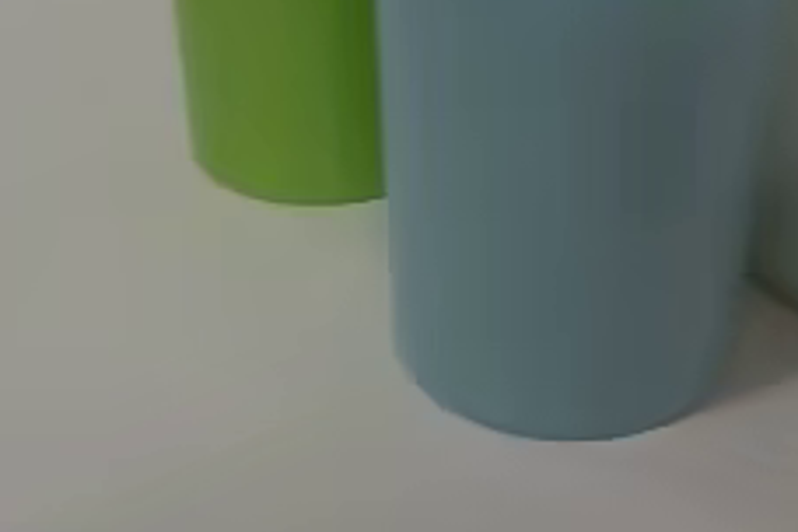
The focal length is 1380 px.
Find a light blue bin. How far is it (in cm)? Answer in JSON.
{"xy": [575, 106], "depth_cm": 48.1}
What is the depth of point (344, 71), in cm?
67.6
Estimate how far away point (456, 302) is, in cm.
54.2
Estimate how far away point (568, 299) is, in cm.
51.9
